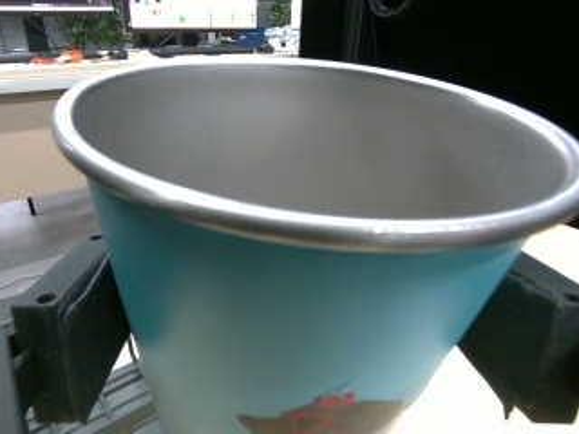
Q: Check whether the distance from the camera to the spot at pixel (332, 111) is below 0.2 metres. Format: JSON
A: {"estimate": true}
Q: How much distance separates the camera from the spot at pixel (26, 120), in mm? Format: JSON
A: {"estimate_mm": 1194}
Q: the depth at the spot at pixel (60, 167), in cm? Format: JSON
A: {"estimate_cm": 132.5}
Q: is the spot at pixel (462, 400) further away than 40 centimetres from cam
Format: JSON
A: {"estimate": false}
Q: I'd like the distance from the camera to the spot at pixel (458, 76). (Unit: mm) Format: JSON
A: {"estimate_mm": 1145}
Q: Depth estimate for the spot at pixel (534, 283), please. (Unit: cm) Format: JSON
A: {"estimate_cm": 7.6}
